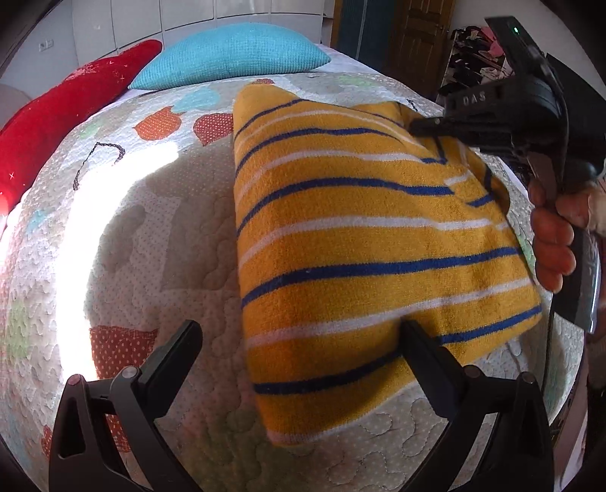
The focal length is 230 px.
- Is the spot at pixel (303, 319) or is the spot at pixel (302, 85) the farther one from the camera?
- The spot at pixel (302, 85).
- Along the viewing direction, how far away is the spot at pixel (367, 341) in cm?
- 8.1 centimetres.
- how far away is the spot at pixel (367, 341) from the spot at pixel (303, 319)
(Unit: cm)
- 2.6 centimetres.
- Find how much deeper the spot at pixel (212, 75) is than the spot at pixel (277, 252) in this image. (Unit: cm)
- 26.8 centimetres.
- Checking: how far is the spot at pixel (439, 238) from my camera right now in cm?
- 10.3 centimetres.
